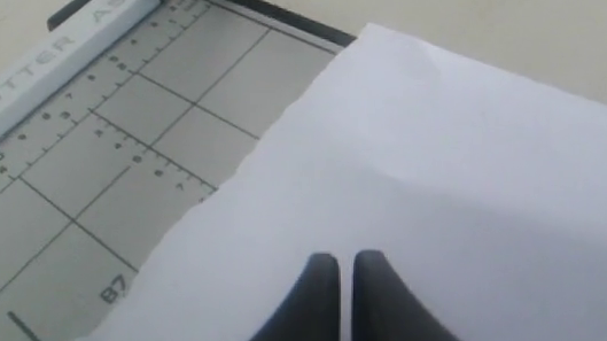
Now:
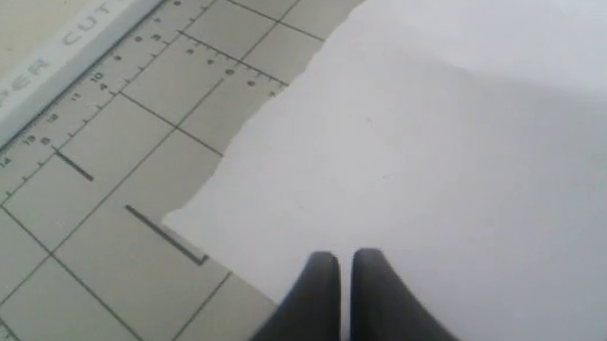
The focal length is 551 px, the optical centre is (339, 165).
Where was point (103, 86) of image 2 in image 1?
[3, 169]
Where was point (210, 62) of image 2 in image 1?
[118, 146]
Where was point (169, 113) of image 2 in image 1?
[67, 202]
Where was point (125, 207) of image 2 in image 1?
[8, 314]
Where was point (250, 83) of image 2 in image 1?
[157, 173]
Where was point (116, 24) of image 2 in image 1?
[22, 100]
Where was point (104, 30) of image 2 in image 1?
[9, 107]
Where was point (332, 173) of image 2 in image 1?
[233, 283]
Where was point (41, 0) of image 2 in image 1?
out of view
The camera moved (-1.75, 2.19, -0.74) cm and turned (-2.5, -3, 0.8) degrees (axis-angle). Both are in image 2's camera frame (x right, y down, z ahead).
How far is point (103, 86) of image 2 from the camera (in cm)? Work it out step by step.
Match in image 1: (3, 169)
Lens distortion: small
With the camera's turn undone = (3, 169) rotated by (2.5, 3, -0.8) degrees = (41, 150)
Shift in y = 150 - 86 = 64 px
Pixels from centre = 150 - 165 = -15 px
Depth = (focal length * move down - pixels from centre * move ahead) / shift = (551 * 2.19 - (-15) * (-0.74)) / 64 = (1206.69 - 11.1) / 64 = 1195.59 / 64 = 18.7 cm
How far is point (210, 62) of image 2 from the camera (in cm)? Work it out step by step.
Match in image 1: (118, 146)
Lens distortion: small
With the camera's turn undone = (118, 146) rotated by (2.5, 3, -0.8) degrees = (150, 125)
Shift in y = 125 - 62 = 63 px
Pixels from centre = 125 - 165 = -40 px
Depth = (focal length * move down - pixels from centre * move ahead) / shift = (551 * 2.19 - (-40) * (-0.74)) / 63 = (1206.69 - 29.6) / 63 = 1177.09 / 63 = 18.7 cm
